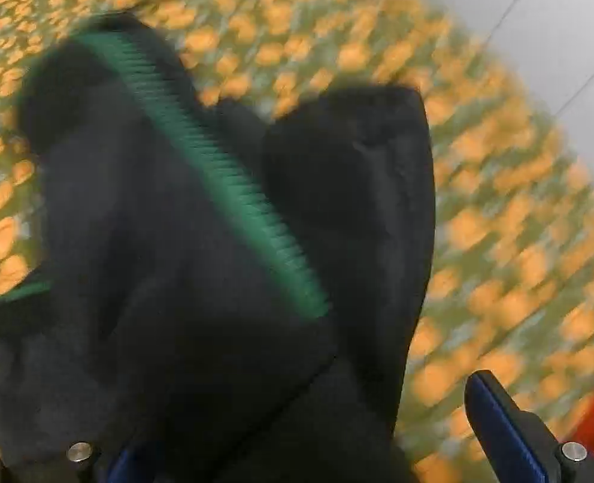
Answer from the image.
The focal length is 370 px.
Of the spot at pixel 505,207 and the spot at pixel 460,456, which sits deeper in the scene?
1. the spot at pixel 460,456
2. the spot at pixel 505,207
2
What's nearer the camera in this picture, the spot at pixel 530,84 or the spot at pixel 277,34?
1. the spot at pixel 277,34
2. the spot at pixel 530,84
1
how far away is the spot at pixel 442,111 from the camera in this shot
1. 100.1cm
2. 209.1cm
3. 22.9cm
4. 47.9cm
4
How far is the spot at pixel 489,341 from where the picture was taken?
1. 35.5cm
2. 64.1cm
1
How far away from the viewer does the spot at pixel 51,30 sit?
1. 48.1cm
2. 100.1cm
1
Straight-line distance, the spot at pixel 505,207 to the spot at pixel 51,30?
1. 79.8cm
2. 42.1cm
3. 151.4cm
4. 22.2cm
1
